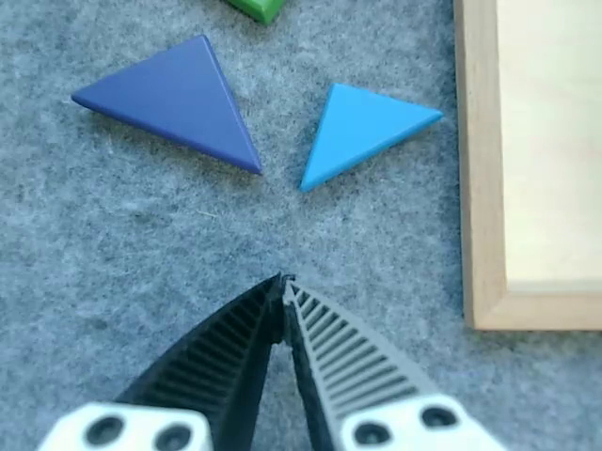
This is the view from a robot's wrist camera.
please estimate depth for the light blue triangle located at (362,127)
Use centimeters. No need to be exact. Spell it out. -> thirteen centimetres
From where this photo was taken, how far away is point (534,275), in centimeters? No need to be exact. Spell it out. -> thirteen centimetres
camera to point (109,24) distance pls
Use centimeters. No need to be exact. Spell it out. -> fourteen centimetres
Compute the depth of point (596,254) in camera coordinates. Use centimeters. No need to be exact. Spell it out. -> thirteen centimetres
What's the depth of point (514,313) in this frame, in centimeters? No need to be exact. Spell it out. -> twelve centimetres
